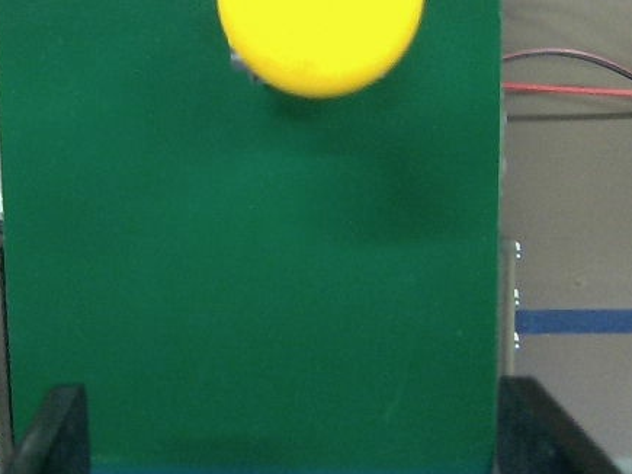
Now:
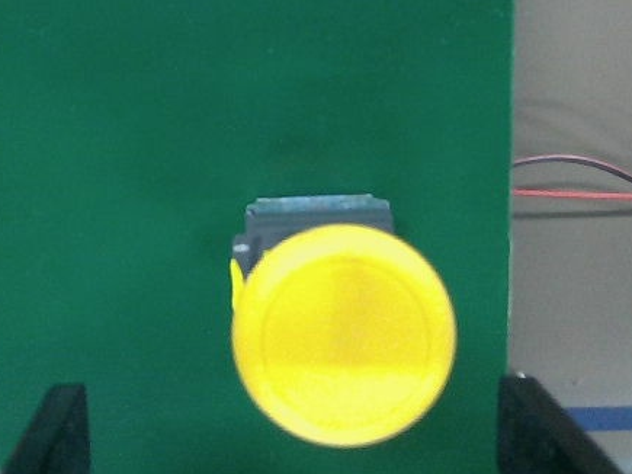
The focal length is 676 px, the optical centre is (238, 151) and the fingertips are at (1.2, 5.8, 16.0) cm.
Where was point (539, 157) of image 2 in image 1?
[538, 51]
